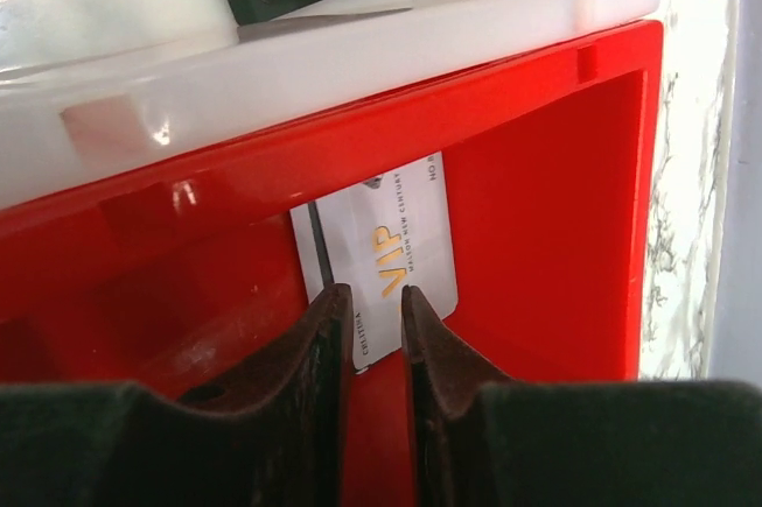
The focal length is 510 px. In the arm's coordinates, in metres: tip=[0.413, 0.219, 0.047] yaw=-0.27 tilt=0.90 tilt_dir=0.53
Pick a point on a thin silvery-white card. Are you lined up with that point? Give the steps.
Thin silvery-white card: pixel (385, 216)
Going straight down, the gripper lands at: (327, 272)
Error right in the image: about 0.024 m
Error up in the image: about 0.016 m
Image right, in the arm's axes = (cos(yaw), sin(yaw)) = (cos(-0.27), sin(-0.27)) = (0.964, -0.267)
Image up, in the arm's axes = (-sin(yaw), cos(yaw)) = (0.267, 0.964)
Move = error right * image right + error up * image up = 0.024 * (0.964, -0.267) + 0.016 * (0.267, 0.964) = (0.027, 0.009) m
New position = tip + move = (0.413, 0.219) + (0.027, 0.009) = (0.440, 0.228) m
Distance to move = sqrt(0.027^2 + 0.009^2) = 0.028 m
Lined up (within 0.02 m)? 0.028 >= 0.02, so no
